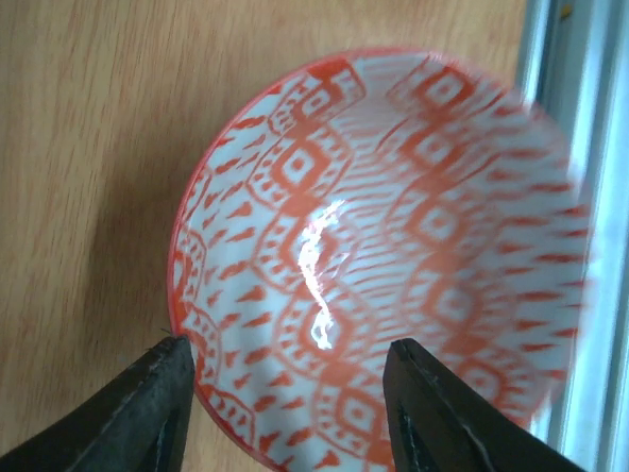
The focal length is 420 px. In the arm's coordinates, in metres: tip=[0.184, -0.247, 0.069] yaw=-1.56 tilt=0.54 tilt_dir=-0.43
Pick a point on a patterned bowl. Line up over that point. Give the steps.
Patterned bowl: at (375, 260)
Where the gripper would land: (258, 322)
Error right in the picture ≈ 0.045 m
Error up in the picture ≈ 0.019 m
Picture right, in the arm's axes = (cos(yaw), sin(yaw)) = (cos(-1.56), sin(-1.56)) = (0.011, -1.000)
Picture up, in the arm's axes = (-sin(yaw), cos(yaw)) = (1.000, 0.011)
Move = error right × picture right + error up × picture up = 0.045 × (0.011, -1.000) + 0.019 × (1.000, 0.011) = (0.019, -0.045) m
Target = tip + move = (0.184, -0.247) + (0.019, -0.045) = (0.203, -0.292) m
Distance to move = √(0.019² + (-0.045)²) = 0.049 m
Lined up before moving (within 0.02 m)? 0.049 ≥ 0.02, so no
